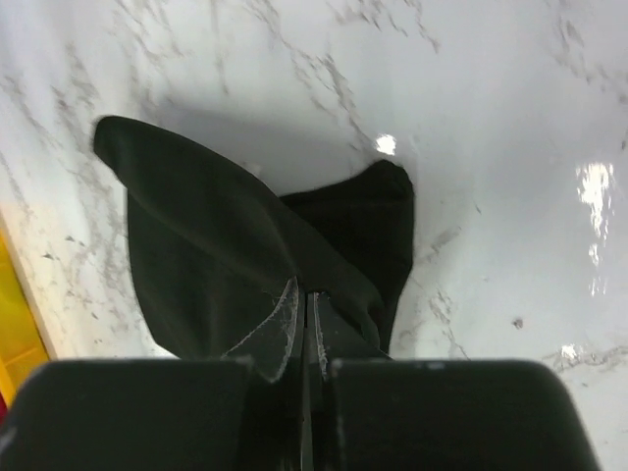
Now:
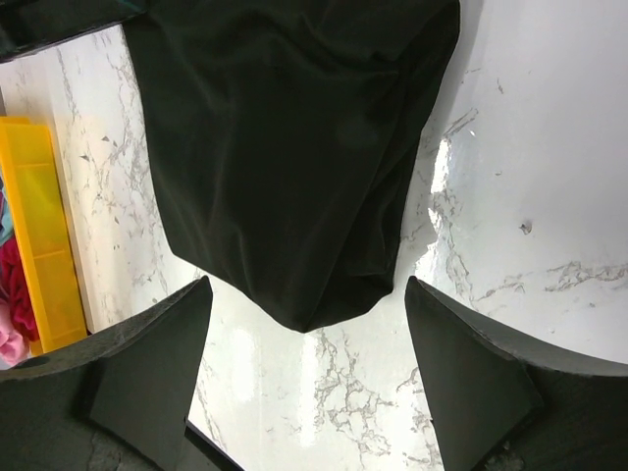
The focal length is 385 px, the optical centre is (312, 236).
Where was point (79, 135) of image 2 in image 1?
[38, 235]
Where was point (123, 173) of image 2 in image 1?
[95, 271]
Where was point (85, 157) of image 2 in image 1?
[48, 256]
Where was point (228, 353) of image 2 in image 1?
hidden
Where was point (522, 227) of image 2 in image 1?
[514, 323]
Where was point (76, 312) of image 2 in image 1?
hidden
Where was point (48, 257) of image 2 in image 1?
[20, 359]
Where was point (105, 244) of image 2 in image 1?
[84, 339]
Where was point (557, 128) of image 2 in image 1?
[533, 243]
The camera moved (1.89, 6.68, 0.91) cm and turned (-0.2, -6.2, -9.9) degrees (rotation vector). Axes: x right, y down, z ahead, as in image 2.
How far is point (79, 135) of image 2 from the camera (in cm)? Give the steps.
In image 1: (38, 235)
Lens distortion: small
Corrected for the turn = (38, 235) rotated by (0.2, 6.2, 9.9) degrees = (100, 193)
Shift in y = 193 - 135 = 58 px
Pixels from centre = 193 - 236 = -43 px
Depth = (focal length × move down - pixels from centre × move ahead) / shift = (385 × 6.68 - (-43) × 0.91) / 58 = (2571.8 - (-39.13)) / 58 = 2610.93 / 58 = 45.0 cm
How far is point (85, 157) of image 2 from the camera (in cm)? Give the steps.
In image 1: (48, 256)
Lens distortion: small
Corrected for the turn = (48, 256) rotated by (0.2, 6.2, 9.9) degrees = (106, 214)
Shift in y = 214 - 157 = 57 px
Pixels from centre = 214 - 236 = -22 px
Depth = (focal length × move down - pixels from centre × move ahead) / shift = (385 × 6.68 - (-22) × 0.91) / 57 = (2571.8 - (-20.02)) / 57 = 2591.82 / 57 = 45.5 cm
